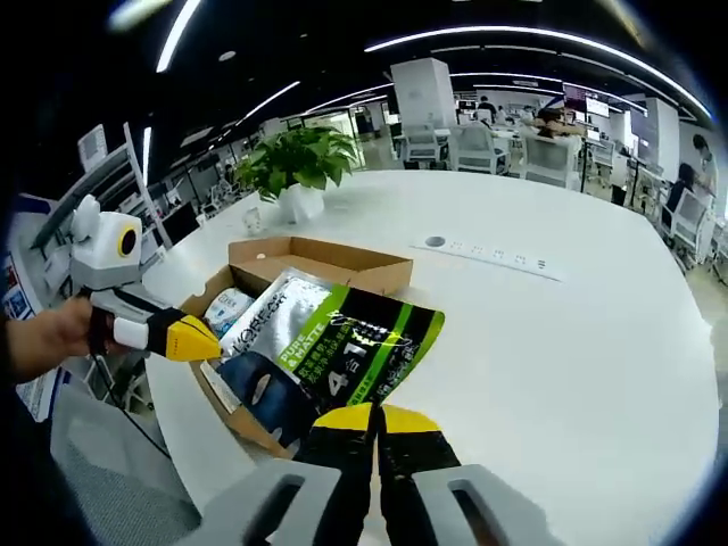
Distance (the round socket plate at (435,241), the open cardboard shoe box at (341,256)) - 18.7 centimetres
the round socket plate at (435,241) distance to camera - 46.1 centimetres
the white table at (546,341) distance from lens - 24.1 centimetres
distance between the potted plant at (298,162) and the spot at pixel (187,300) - 46.2 centimetres
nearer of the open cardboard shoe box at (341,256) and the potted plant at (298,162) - the open cardboard shoe box
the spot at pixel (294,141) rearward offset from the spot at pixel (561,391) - 35.0 centimetres
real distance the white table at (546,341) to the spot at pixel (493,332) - 7.5 centimetres
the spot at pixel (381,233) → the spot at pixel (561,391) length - 46.3 centimetres
